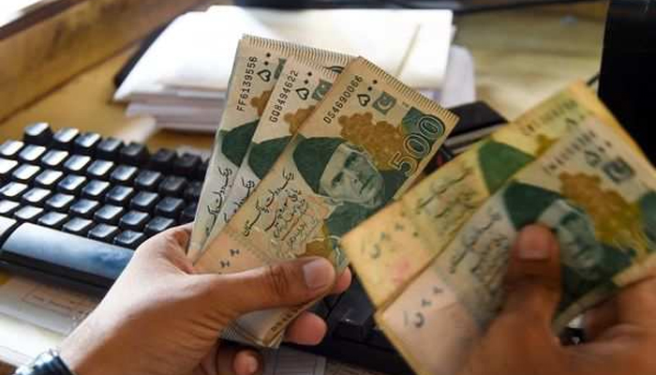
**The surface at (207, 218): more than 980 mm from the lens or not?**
No.

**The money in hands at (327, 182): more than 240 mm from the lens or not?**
Yes.

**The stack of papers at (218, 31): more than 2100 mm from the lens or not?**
No.

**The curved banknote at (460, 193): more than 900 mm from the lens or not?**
No.

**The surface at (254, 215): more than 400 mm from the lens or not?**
Yes.

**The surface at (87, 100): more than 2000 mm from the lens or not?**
No.

